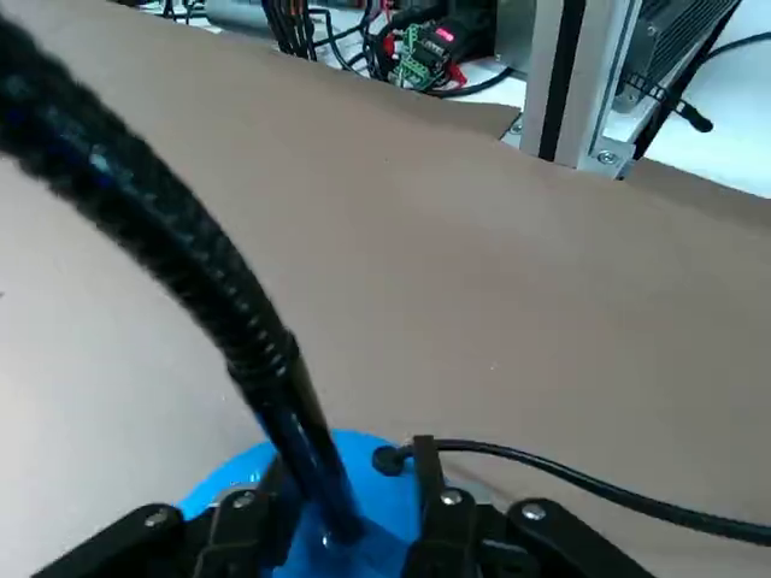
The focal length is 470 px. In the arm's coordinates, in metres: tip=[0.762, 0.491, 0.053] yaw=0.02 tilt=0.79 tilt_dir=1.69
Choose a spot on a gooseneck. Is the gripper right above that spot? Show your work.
Gooseneck: pixel (182, 277)
Going straight down, the gripper lands at: (363, 459)
Gap right in the image ~ -0.002 m
Gap up in the image ~ -0.019 m, after correcting for the viewing angle (in raw pixels, the point is above the landing spot)
Image right, in the arm's axes = (cos(yaw), sin(yaw)) = (cos(0.02), sin(0.02)) = (1.000, 0.020)
Image up, in the arm's axes = (-sin(yaw), cos(yaw)) = (-0.020, 1.000)
Move = gap right * image right + gap up * image up = -0.002 * (1.000, 0.020) + (-0.019) * (-0.020, 1.000) = (-0.002, -0.019) m
Target = tip + move = (0.762, 0.491) + (-0.002, -0.019) = (0.760, 0.472) m
Distance to move = sqrt((-0.002)**2 + (-0.019)**2) = 0.019 m
Lined up (within 0.02 m)? 0.019 < 0.02, so yes
